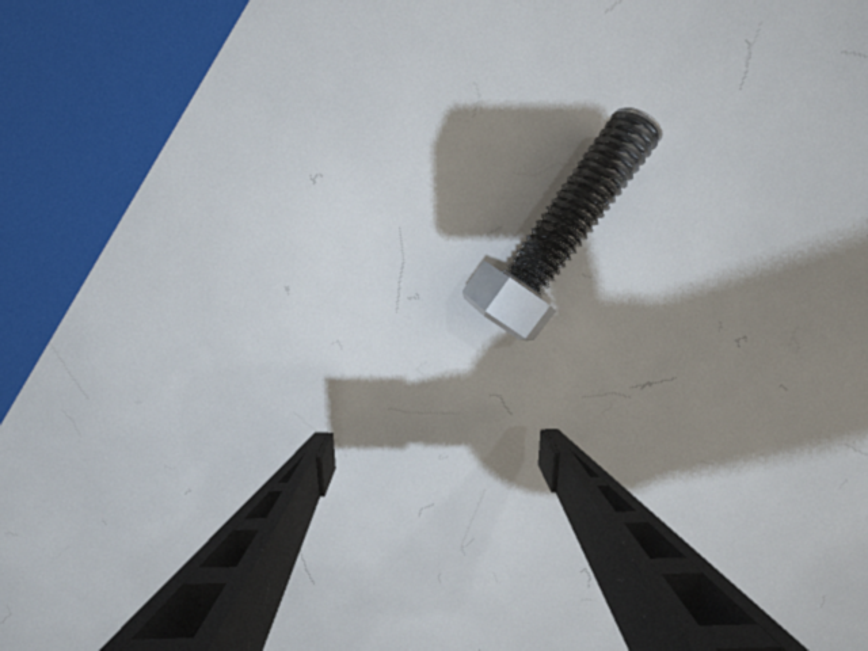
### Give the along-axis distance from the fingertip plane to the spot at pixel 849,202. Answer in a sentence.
The spot at pixel 849,202 is 1.4 centimetres ahead.

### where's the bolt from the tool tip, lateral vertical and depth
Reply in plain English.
Should be 3.7 centimetres to the right, 7.3 centimetres up and 0.1 centimetres back.

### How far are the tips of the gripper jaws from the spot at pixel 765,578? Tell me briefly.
About 15.8 centimetres from the spot at pixel 765,578.

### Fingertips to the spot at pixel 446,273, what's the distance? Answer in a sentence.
That's about 6.0 centimetres.

